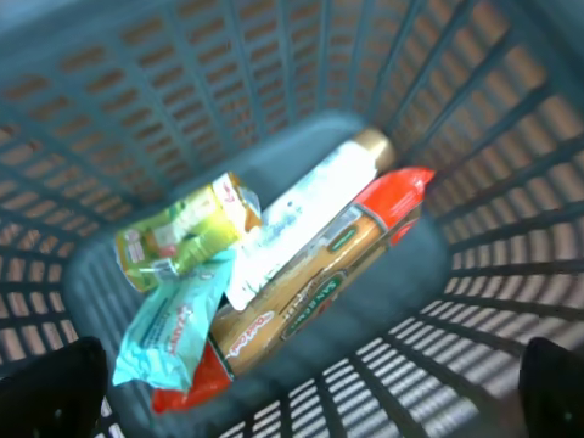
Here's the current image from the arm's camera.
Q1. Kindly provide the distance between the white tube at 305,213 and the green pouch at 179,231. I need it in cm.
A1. roughly 11.9 centimeters

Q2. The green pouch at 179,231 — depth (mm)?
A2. roughly 372 millimeters

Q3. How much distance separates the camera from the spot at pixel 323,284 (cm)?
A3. roughly 34.0 centimeters

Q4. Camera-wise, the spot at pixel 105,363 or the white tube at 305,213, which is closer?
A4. the spot at pixel 105,363

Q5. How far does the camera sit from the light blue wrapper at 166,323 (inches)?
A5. roughly 13.0 inches

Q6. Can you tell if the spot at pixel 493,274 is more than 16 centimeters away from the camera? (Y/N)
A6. Y

